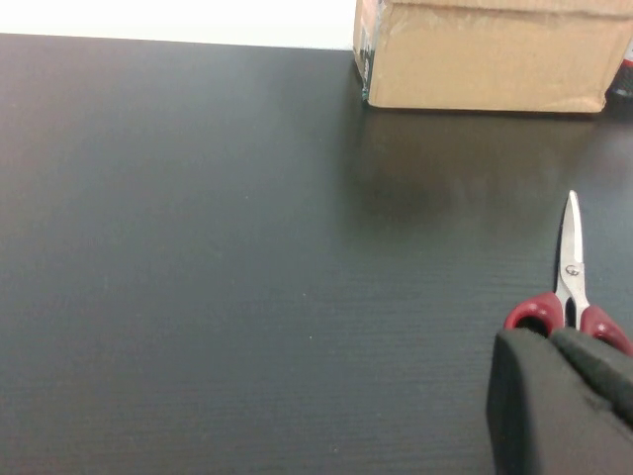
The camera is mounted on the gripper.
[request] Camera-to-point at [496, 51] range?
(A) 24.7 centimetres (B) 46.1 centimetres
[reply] (B) 46.1 centimetres
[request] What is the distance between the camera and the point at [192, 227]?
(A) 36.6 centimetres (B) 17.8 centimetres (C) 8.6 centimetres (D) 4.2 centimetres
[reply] (A) 36.6 centimetres
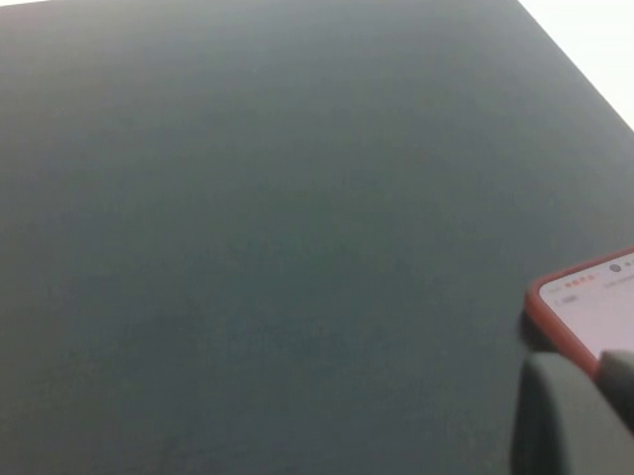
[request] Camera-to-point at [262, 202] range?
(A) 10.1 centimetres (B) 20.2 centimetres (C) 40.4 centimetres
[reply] (C) 40.4 centimetres
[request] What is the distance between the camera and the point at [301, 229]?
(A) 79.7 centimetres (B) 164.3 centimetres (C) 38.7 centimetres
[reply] (C) 38.7 centimetres
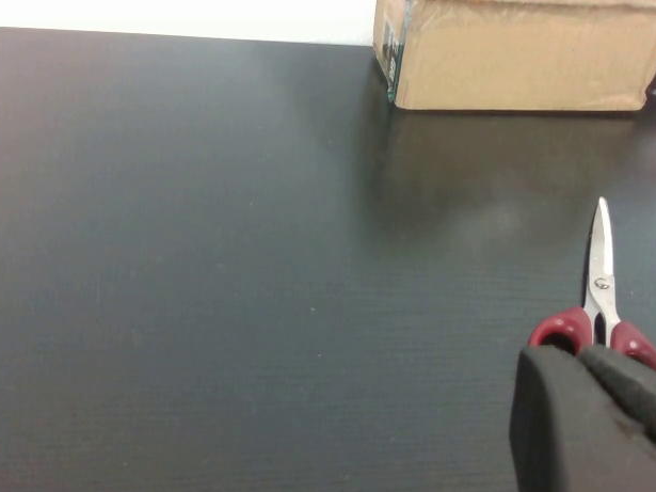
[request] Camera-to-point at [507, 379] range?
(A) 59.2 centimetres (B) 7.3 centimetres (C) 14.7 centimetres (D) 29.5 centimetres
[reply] (D) 29.5 centimetres
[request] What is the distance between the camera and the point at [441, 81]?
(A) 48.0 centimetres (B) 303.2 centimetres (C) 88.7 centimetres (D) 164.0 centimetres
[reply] (A) 48.0 centimetres
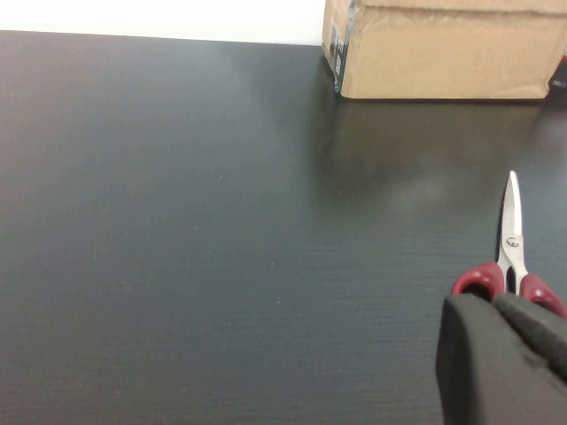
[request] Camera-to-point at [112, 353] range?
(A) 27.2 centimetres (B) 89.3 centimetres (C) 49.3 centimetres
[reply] (A) 27.2 centimetres
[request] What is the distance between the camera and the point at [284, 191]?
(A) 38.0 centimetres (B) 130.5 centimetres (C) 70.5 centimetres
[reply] (A) 38.0 centimetres
